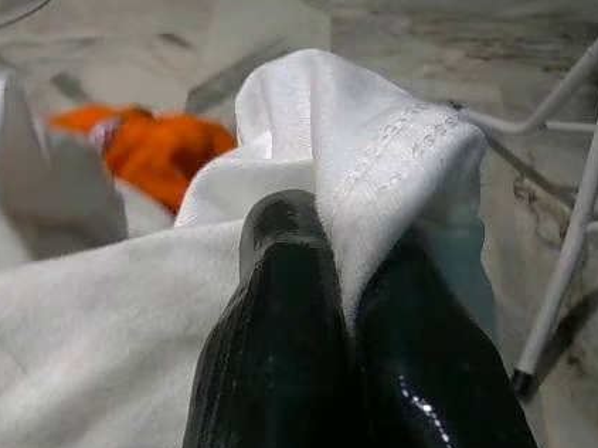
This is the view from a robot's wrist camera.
Relative to the camera, point (288,111) is deeper than point (345,99) by 2.4 cm.
Point (566,182) lies at roughly 102.4 cm from the camera.
The picture puts point (306,112) at a depth of 11.8 cm.
From the lens, point (593,169) is about 76.9 cm away.
The camera depth at point (397,172) is 6.8 cm.
Going straight from point (593,169) to point (345,99) covers 77.7 cm.
Point (566,182) and point (288,111) are 102.4 cm apart.
